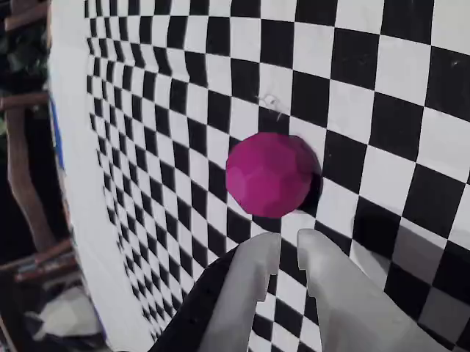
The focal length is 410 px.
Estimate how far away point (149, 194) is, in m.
0.31
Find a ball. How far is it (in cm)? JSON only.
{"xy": [272, 174], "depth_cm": 14.5}
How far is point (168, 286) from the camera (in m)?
0.33
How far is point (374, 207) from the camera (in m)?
0.14
